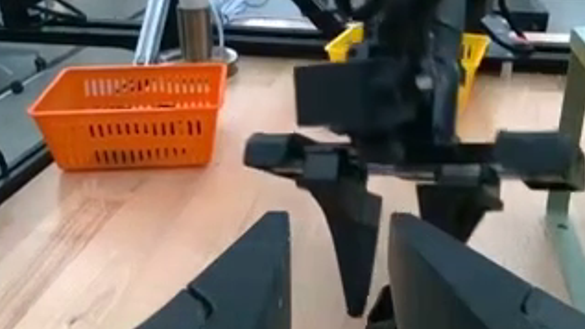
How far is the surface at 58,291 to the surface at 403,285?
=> About 314mm apart.
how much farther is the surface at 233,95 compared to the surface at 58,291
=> Close to 287mm.
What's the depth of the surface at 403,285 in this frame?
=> Approximately 96mm.
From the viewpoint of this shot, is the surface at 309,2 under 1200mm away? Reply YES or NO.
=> YES
